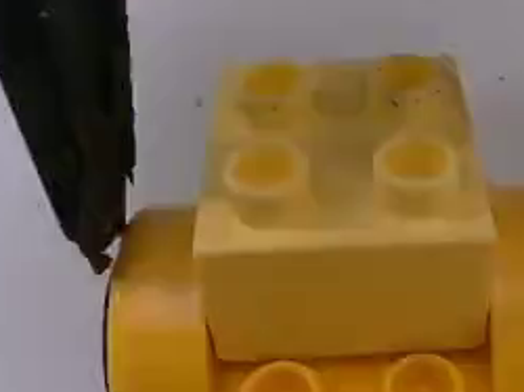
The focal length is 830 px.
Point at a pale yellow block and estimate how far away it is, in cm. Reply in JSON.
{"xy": [348, 292], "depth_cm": 9.0}
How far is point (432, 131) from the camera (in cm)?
9.6
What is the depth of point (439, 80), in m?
0.10
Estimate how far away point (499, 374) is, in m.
0.09
